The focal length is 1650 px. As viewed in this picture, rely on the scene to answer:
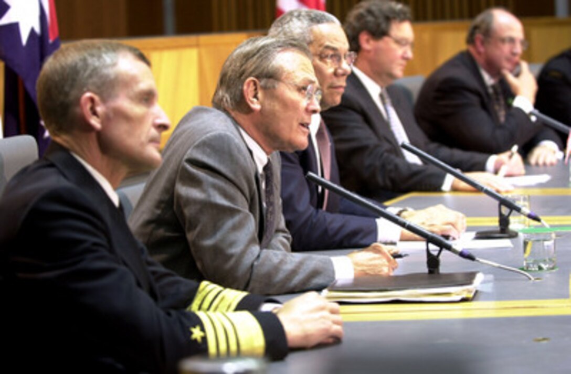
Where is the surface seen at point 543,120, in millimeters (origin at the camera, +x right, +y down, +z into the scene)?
(1090, -279, 6954)

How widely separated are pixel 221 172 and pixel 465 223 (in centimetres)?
142

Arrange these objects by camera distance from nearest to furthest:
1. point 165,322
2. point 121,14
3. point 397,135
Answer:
1. point 165,322
2. point 397,135
3. point 121,14

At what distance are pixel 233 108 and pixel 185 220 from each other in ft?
1.43

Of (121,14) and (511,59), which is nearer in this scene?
(511,59)

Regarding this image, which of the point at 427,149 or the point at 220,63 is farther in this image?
the point at 220,63

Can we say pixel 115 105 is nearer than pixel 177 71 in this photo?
Yes

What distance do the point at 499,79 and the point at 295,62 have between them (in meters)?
5.06

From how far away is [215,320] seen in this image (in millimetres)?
2948

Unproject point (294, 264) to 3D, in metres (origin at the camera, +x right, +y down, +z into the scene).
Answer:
(0.02, 0.18, 3.78)

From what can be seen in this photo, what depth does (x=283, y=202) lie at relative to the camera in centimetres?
487

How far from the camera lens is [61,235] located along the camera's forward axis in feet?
8.44

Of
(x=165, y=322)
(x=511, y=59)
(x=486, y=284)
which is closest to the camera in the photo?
(x=165, y=322)

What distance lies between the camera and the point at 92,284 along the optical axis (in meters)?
2.59

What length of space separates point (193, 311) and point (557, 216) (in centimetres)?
259

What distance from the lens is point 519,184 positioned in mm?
6716

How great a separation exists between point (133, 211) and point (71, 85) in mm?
1249

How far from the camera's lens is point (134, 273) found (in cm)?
291

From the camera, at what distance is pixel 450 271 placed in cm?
409

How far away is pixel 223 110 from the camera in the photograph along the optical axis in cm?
420

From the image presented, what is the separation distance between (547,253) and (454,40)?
26.0 ft

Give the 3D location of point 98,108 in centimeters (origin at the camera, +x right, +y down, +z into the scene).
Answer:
(-32, -14, 284)

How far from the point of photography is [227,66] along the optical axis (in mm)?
4135
